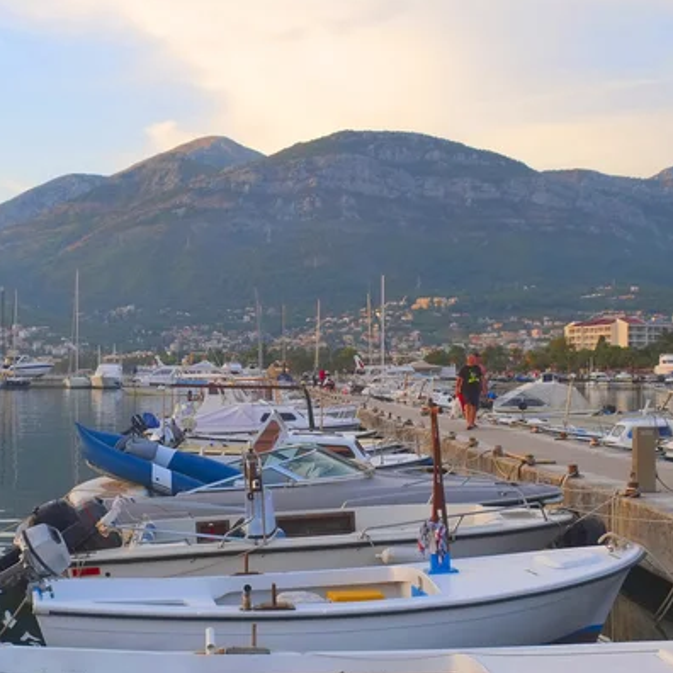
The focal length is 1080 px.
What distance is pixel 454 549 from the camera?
481 inches

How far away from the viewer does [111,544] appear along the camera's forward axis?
12.9 m

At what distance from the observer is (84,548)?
12.6 m

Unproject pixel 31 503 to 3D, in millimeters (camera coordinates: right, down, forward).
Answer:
(-6869, 3782, 24498)

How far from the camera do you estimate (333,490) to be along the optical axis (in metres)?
14.9

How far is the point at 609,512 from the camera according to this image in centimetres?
1431

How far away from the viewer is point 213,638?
8078mm

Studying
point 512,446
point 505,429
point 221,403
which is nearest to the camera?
point 512,446

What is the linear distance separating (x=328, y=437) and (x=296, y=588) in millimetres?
9992

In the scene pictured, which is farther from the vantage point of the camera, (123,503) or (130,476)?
(130,476)

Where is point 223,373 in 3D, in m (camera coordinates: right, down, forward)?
(-7.81, 2.56, 75.27)

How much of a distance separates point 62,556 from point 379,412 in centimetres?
3179

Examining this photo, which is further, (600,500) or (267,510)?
(600,500)

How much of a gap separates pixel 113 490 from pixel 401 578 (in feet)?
34.2

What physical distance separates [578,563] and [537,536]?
7.54ft

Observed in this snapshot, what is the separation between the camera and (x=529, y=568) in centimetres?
1032

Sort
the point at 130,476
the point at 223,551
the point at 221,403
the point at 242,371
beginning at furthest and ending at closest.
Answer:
1. the point at 242,371
2. the point at 221,403
3. the point at 130,476
4. the point at 223,551

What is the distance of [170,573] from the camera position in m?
11.6

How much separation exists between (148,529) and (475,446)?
11688 mm

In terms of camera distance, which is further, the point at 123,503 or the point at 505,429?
the point at 505,429

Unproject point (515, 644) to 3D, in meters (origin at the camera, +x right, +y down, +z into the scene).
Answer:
(1.63, 2.81, 9.73)

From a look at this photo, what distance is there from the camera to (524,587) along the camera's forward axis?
9608 millimetres

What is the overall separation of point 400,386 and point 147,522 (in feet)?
172
